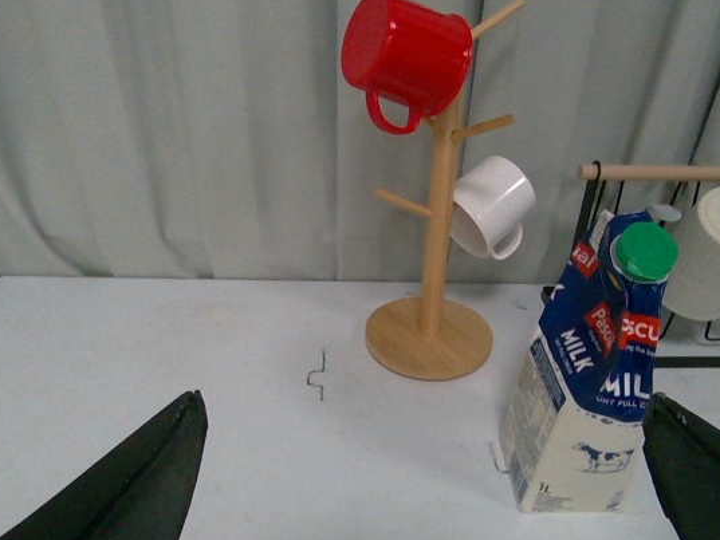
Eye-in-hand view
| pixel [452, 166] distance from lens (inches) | 17.1 |
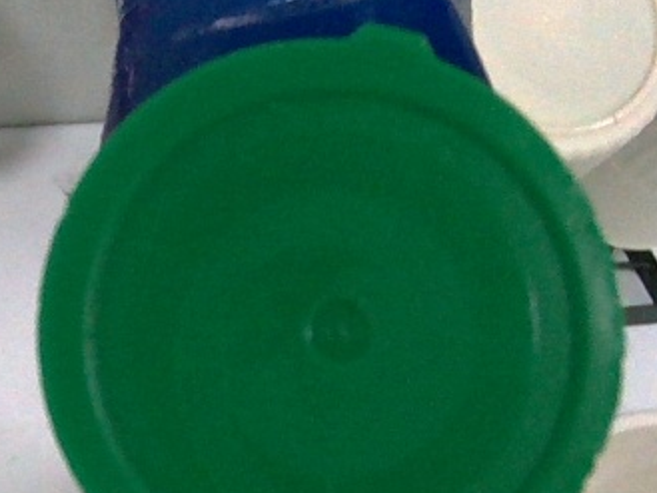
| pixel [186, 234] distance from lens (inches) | 2.1 |
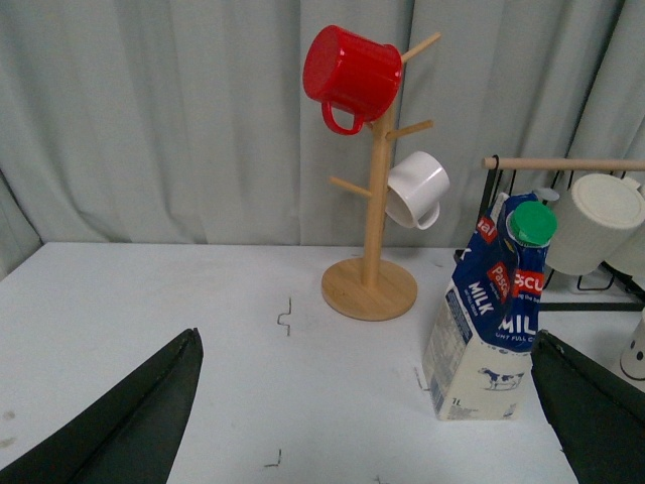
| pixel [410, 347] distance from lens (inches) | 17.6 |
